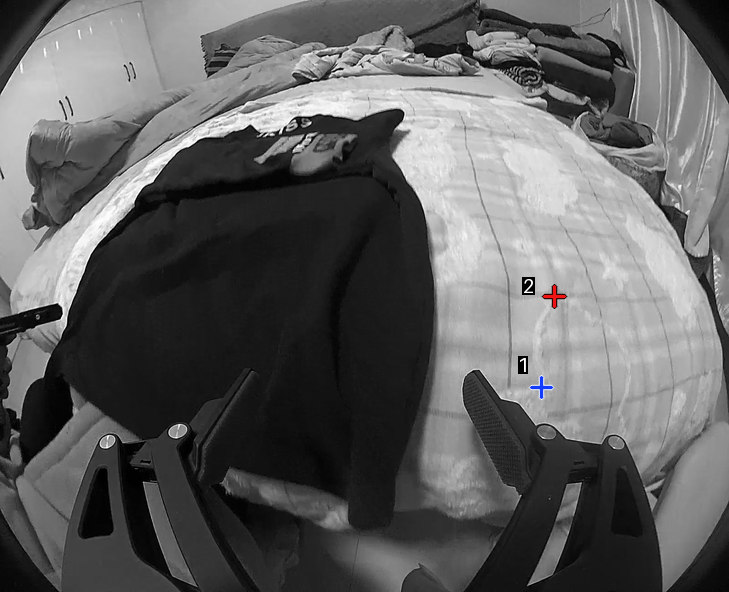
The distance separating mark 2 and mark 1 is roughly 60 mm.
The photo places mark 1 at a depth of 130 mm.
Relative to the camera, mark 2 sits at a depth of 150 mm.
